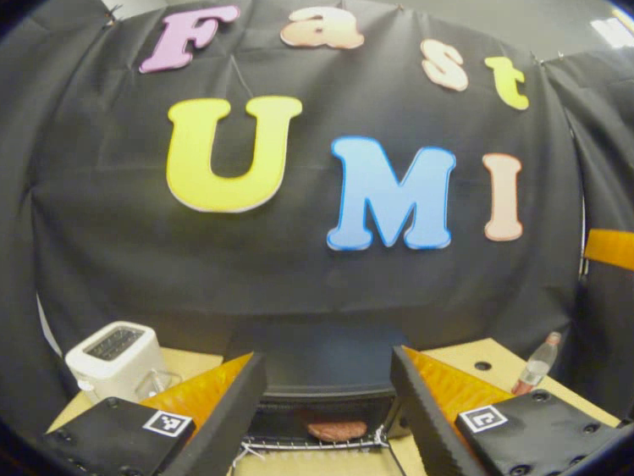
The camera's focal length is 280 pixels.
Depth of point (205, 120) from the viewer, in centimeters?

57.7 centimeters

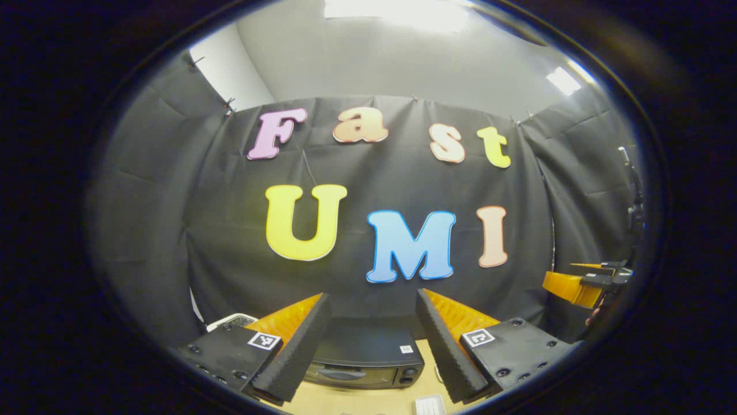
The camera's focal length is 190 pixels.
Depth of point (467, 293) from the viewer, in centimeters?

66.6 centimeters

